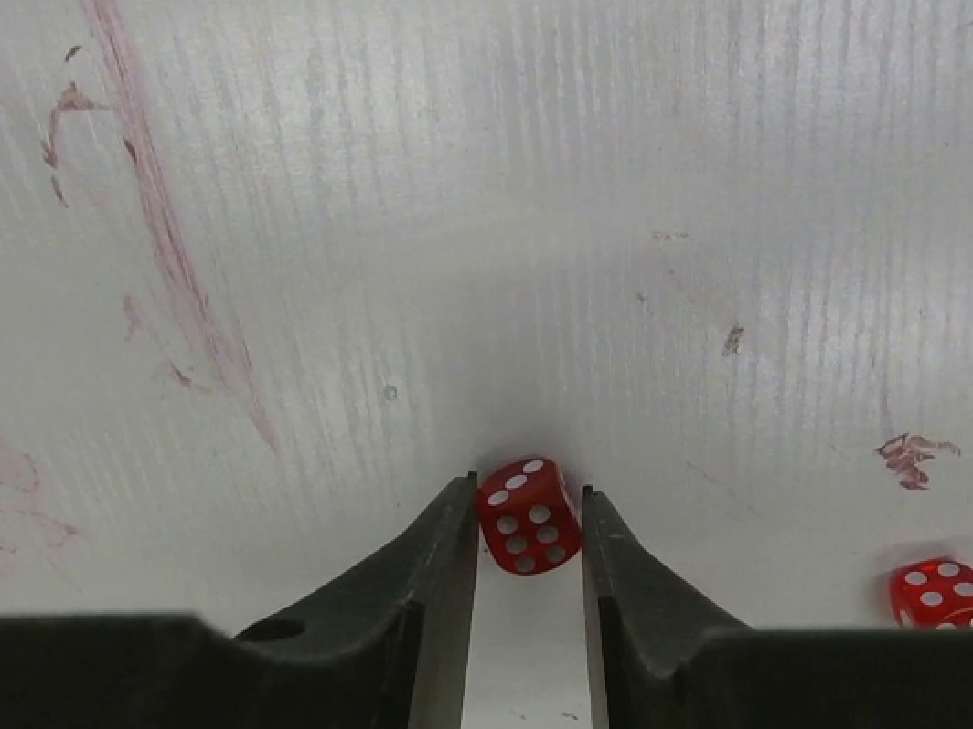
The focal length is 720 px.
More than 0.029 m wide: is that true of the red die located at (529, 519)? no
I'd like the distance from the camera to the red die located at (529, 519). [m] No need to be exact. 0.14 m
